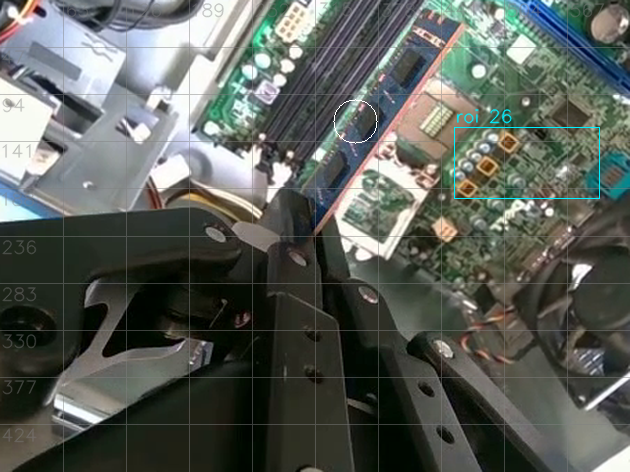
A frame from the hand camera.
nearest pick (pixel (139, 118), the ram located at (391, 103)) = the ram located at (391, 103)
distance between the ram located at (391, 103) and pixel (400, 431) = 86 millimeters
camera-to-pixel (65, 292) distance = 74 millimeters
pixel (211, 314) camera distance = 110 millimeters
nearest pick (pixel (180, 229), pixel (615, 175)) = pixel (180, 229)
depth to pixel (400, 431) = 84 millimeters
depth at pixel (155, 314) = 104 millimeters
